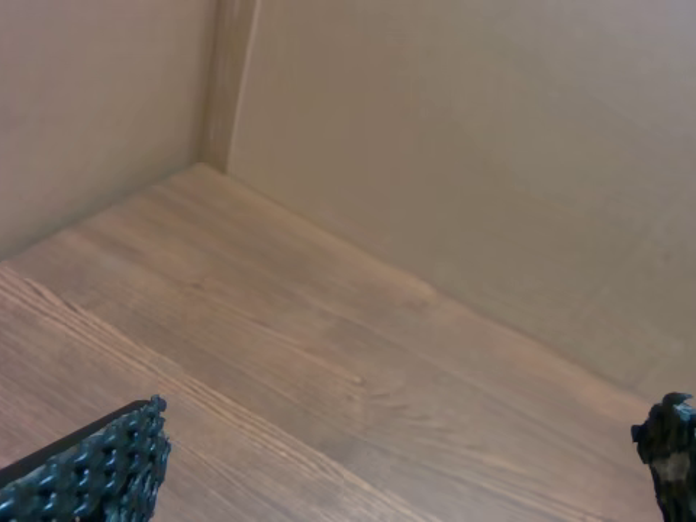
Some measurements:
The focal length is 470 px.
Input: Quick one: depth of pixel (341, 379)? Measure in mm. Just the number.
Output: 627
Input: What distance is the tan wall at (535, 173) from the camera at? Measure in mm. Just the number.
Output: 662
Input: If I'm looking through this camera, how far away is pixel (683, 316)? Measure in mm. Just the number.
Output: 660
